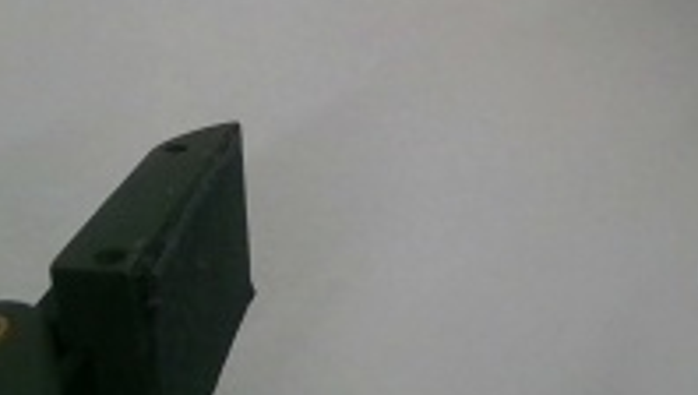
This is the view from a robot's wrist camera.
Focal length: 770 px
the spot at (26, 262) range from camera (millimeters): 152
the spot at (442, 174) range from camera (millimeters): 197
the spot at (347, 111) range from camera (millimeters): 195
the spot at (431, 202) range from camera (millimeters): 192
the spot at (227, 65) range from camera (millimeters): 188
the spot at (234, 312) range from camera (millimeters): 103
